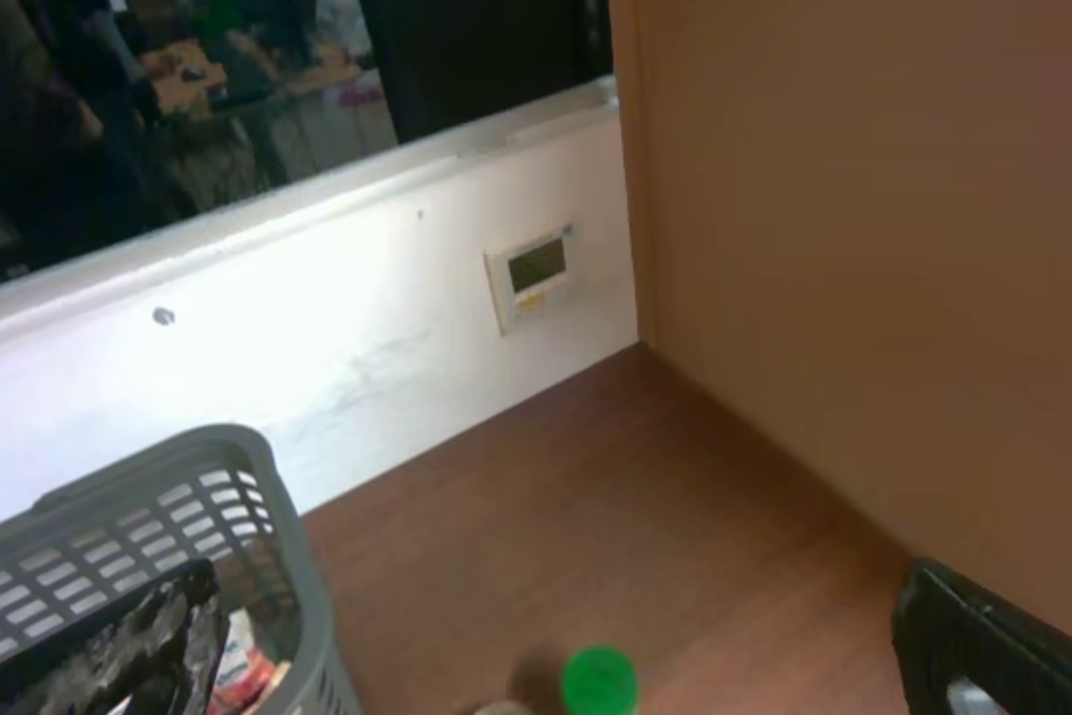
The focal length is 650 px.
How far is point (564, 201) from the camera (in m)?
0.825
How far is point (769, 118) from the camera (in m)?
0.627
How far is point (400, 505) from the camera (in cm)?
83.8
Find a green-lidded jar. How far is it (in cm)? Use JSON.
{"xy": [598, 676], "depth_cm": 56.5}
